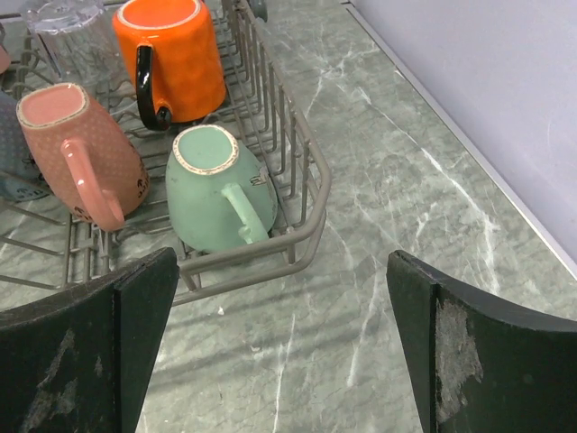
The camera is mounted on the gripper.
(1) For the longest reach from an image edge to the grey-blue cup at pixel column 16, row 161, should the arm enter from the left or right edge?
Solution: right
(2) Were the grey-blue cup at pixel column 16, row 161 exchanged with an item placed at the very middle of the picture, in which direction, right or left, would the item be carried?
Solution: left
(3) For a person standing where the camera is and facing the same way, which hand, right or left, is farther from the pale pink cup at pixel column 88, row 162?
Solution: right
